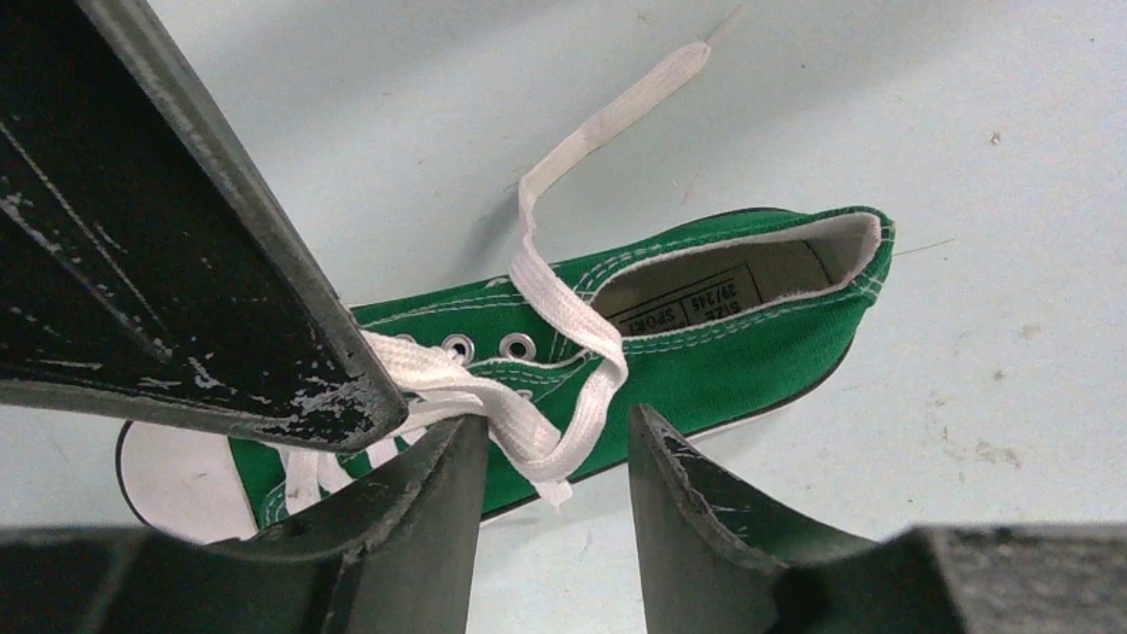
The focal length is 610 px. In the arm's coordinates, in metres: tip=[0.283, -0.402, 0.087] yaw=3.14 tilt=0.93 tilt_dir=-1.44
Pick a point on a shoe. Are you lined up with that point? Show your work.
Shoe: pixel (743, 266)
Where the gripper would land if lowered vertically: (561, 411)
Offset right in the image ≈ 0.052 m
Offset up in the image ≈ 0.042 m
Image right, in the arm's axes = (cos(yaw), sin(yaw)) = (cos(3.14), sin(3.14)) = (-1.000, 0.002)
Image up, in the arm's axes = (-sin(yaw), cos(yaw)) = (-0.002, -1.000)
Move = offset right × image right + offset up × image up = 0.052 × (-1.000, 0.002) + 0.042 × (-0.002, -1.000) = (-0.052, -0.042) m
New position = tip + move = (0.283, -0.402) + (-0.052, -0.042) = (0.231, -0.444) m
Length of the move = √((-0.052)² + (-0.042)²) = 0.067 m
Lined up (within 0.02 m)? 0.067 ≥ 0.02, so no
